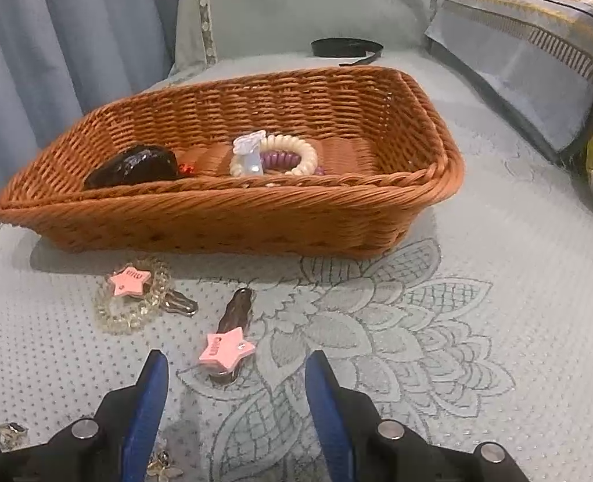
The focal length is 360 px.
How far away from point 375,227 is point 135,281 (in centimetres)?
12.8

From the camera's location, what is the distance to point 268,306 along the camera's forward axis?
0.567 ft

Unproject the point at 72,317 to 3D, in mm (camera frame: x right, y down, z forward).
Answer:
(-130, 43, 175)

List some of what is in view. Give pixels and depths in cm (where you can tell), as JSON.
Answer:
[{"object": "folded blanket", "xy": [525, 49]}, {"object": "clear bracelet", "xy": [140, 318]}, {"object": "wicker basket", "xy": [240, 222]}, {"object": "beaded bracelet", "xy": [277, 156]}, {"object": "black strap", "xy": [345, 47], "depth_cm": 80.0}]

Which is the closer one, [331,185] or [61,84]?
[331,185]

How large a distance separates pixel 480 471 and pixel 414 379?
2.97 inches

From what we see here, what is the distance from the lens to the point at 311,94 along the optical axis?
0.926 ft

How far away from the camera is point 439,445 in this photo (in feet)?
0.37

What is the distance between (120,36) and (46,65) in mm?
286

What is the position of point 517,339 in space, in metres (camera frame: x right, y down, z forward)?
(0.110, 0.044, 0.147)

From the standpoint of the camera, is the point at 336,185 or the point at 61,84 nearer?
the point at 336,185

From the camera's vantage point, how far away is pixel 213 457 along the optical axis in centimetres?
11.4

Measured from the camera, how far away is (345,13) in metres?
0.84

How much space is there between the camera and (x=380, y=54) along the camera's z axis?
29.69 inches

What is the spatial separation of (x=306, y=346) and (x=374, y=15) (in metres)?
0.98

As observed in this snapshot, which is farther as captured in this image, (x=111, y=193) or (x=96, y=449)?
(x=111, y=193)

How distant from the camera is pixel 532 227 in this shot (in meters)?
0.22

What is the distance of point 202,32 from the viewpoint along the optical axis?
3.011 ft
